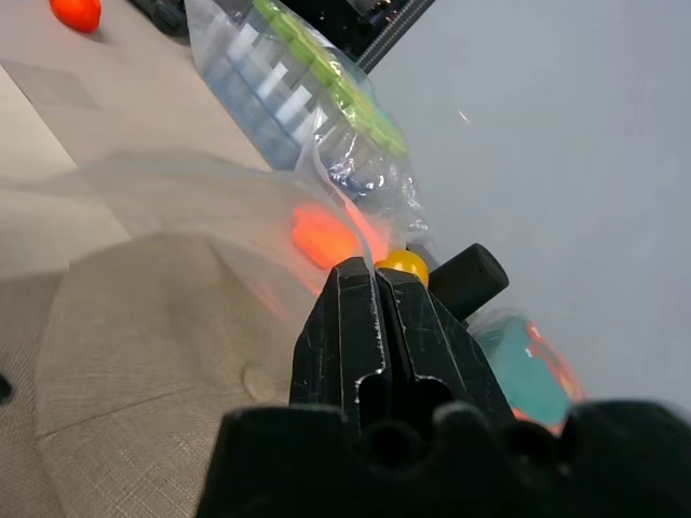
I need to know: is the surface at (x=389, y=316) over 16 cm from the camera? No.
Which has the lower depth value, the surface at (x=35, y=367) or the surface at (x=168, y=295)? The surface at (x=35, y=367) is closest.
Compute the norm of the vector from the surface at (x=140, y=381) to the surface at (x=389, y=316). No need to be exact. Just about 15 cm.
Distance from camera to the surface at (x=217, y=299) minus distance to the surface at (x=140, y=381): what is it? No need to be exact. Around 7 cm deeper.
The surface at (x=63, y=334) and the surface at (x=217, y=299): distance? No need to be exact. roughly 9 cm
How far off is the surface at (x=35, y=367) from the surface at (x=233, y=290)? No need to be exact. Close to 12 cm.
Depth to the surface at (x=63, y=334), please. No need to be exact. Approximately 17 cm.
How far away does the surface at (x=233, y=290) sit from the point where this was shot? No need to be exact. 27 cm from the camera.
